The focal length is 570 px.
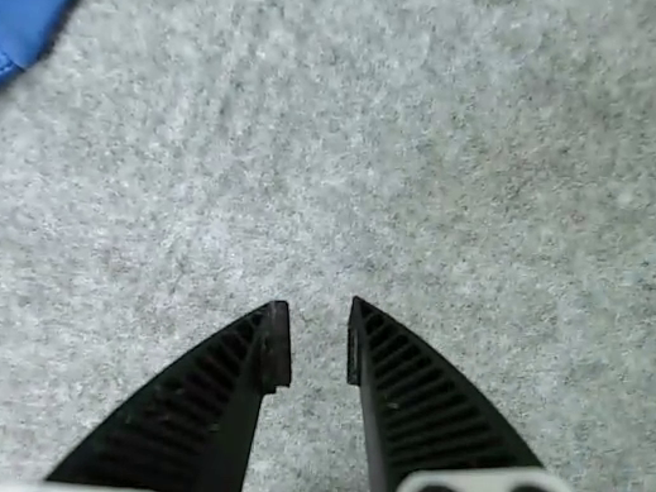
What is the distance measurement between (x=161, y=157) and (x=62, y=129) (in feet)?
0.095

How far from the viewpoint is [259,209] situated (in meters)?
0.176

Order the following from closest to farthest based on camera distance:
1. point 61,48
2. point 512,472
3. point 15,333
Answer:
point 512,472
point 61,48
point 15,333

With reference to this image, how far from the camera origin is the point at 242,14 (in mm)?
151

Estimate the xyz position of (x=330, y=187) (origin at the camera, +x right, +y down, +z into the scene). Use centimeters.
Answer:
(0.1, -1.8, 17.4)

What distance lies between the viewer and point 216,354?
114 mm

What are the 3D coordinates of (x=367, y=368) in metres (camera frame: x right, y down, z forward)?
(0.007, 0.023, 0.108)

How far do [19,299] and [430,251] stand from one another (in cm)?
13.5

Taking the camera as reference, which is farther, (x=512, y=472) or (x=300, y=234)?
(x=300, y=234)

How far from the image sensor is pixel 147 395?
9.7 cm

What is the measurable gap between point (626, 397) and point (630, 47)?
0.123 metres

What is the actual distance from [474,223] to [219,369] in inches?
4.04

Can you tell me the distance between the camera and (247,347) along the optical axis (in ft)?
0.378

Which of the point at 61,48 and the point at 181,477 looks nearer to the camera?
the point at 181,477

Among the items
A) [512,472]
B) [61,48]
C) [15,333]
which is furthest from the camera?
[15,333]

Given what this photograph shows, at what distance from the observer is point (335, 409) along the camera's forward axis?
211 millimetres

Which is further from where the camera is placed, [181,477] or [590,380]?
[590,380]

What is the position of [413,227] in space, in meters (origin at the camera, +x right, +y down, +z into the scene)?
(0.027, -0.006, 0.180)

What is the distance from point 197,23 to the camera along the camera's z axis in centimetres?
15.2

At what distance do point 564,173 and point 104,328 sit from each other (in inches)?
6.13

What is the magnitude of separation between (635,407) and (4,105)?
231 millimetres

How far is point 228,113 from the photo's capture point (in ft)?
0.534

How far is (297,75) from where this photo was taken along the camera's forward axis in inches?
6.24
